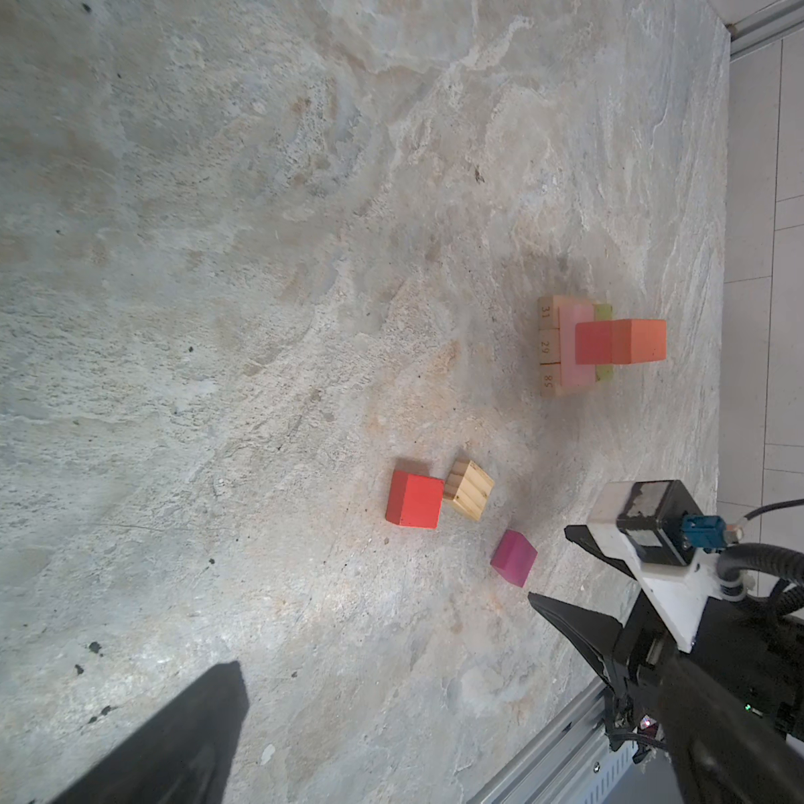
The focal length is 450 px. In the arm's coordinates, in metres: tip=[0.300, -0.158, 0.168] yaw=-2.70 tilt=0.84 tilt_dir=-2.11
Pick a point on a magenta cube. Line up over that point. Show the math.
Magenta cube: pixel (514, 557)
Where the gripper would land: (212, 535)
Offset right in the picture ≈ 0.210 m
Offset up in the picture ≈ -0.053 m
Picture right, in the arm's axes = (cos(yaw), sin(yaw)) = (cos(-2.70), sin(-2.70)) = (-0.904, -0.427)
Picture up, in the arm's axes = (-sin(yaw), cos(yaw)) = (0.427, -0.904)
Move = offset right * picture right + offset up * picture up = 0.210 * (-0.904, -0.427) + (-0.053) * (0.427, -0.904) = (-0.212, -0.042) m
New position = tip + move = (0.300, -0.158) + (-0.212, -0.042) = (0.088, -0.200) m
Distance to move = sqrt((-0.212)^2 + (-0.042)^2) = 0.216 m
Already lined up (within 0.02 m)? 0.216 >= 0.02, so no
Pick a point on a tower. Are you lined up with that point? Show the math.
Tower: pixel (570, 348)
Where the gripper would land: (212, 535)
Offset right in the picture ≈ 0.274 m
Offset up in the picture ≈ 0.103 m
Picture right, in the arm's axes = (cos(yaw), sin(yaw)) = (cos(-2.70), sin(-2.70)) = (-0.904, -0.427)
Picture up, in the arm's axes = (-sin(yaw), cos(yaw)) = (0.427, -0.904)
Move = offset right * picture right + offset up * picture up = 0.274 * (-0.904, -0.427) + 0.103 * (0.427, -0.904) = (-0.204, -0.210) m
New position = tip + move = (0.300, -0.158) + (-0.204, -0.210) = (0.096, -0.368) m
Distance to move = sqrt((-0.204)^2 + (-0.210)^2) = 0.293 m
Lined up (within 0.02 m)? 0.293 >= 0.02, so no
